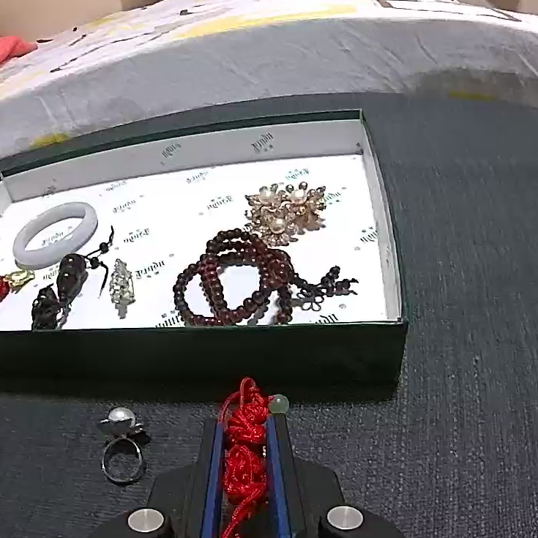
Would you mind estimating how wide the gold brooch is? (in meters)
0.042

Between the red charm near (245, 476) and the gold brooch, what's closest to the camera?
red charm

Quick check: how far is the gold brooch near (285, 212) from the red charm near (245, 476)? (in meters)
0.174

